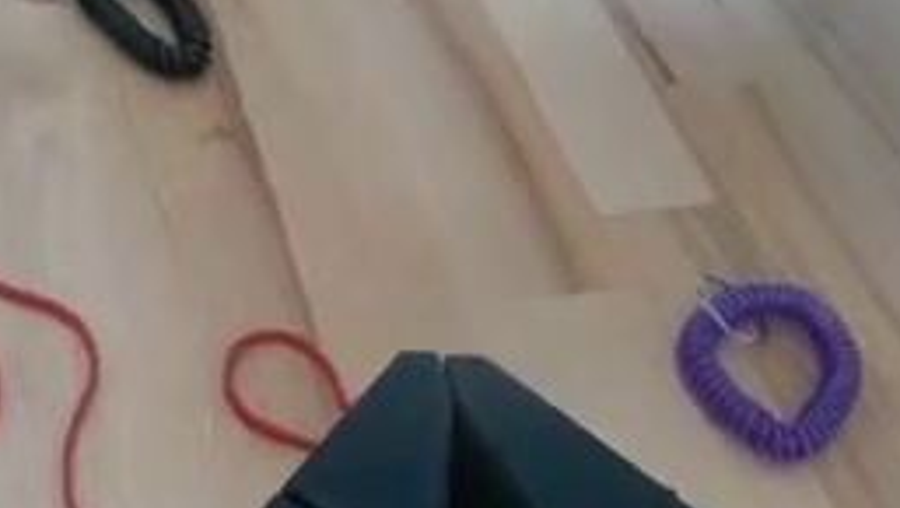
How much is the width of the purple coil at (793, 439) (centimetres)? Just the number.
4.5
